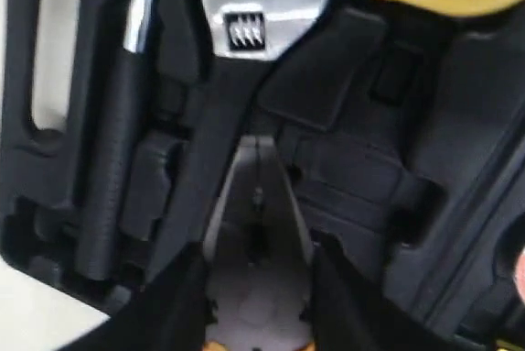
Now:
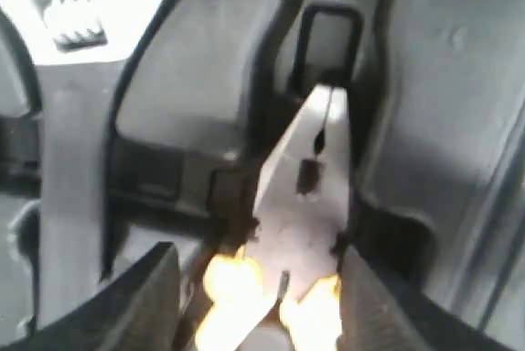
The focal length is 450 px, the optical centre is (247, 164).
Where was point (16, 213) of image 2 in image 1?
[169, 145]
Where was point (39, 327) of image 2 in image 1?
[164, 224]
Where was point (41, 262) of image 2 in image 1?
[180, 180]
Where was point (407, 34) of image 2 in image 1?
[449, 78]
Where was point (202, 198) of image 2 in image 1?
[289, 157]
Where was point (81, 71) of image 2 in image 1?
[242, 63]
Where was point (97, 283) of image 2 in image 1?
[214, 200]
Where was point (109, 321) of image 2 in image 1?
on the gripper
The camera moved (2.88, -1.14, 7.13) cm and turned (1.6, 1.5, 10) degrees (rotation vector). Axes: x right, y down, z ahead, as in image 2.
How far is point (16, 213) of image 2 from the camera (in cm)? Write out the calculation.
In image 1: (169, 145)
Lens distortion: small
Corrected for the turn = (169, 145) rotated by (-1.6, -1.5, -10) degrees = (156, 172)
Disparity in x = 156 − 16 = 140 px
Pixels from centre = 156 − 247 = -91 px
Depth = (focal length × move right − pixels from centre × move ahead) / disparity = (450 × 2.88 − (-91) × 7.13) / 140 = (1296 − (-648.83)) / 140 = 1944.83 / 140 = 13.9 cm
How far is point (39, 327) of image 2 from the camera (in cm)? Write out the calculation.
In image 1: (164, 224)
Lens distortion: small
Corrected for the turn = (164, 224) rotated by (-1.6, -1.5, -10) degrees = (164, 252)
Disparity in x = 164 − 39 = 125 px
Pixels from centre = 164 − 247 = -83 px
Depth = (focal length × move right − pixels from centre × move ahead) / disparity = (450 × 2.88 − (-83) × 7.13) / 125 = (1296 − (-591.79)) / 125 = 1887.79 / 125 = 15.1 cm
